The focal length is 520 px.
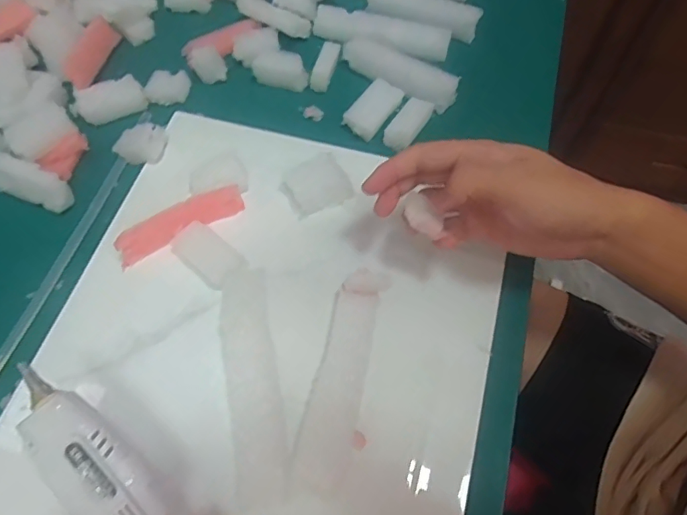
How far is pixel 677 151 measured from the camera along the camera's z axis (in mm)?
1118

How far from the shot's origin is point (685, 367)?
462 mm

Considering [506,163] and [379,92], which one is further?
[379,92]

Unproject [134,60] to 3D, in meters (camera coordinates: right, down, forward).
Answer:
(-0.204, -0.193, 0.517)

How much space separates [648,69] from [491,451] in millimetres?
956

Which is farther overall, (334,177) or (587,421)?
(587,421)

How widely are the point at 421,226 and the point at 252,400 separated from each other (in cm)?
15.8

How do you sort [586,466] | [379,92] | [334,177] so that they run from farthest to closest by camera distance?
[586,466], [379,92], [334,177]

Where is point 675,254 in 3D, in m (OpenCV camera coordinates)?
(0.206, -0.002, 0.310)

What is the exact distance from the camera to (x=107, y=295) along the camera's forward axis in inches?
15.06

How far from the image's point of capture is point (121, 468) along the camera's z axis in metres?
0.25

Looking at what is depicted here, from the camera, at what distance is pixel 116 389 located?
34.7 centimetres

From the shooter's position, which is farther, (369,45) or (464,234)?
(369,45)

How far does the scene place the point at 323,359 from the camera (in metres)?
0.35

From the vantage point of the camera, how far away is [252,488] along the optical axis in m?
0.32

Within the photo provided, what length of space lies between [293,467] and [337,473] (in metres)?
0.03

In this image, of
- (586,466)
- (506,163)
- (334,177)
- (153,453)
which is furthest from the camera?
(586,466)

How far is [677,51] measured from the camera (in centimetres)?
93.0

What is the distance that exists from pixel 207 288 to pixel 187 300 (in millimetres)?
16

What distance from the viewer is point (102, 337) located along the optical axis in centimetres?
36.6

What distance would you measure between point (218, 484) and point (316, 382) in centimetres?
8.4

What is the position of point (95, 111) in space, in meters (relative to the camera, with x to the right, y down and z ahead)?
(-0.215, -0.127, 0.461)

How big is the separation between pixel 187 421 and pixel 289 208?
0.17 metres
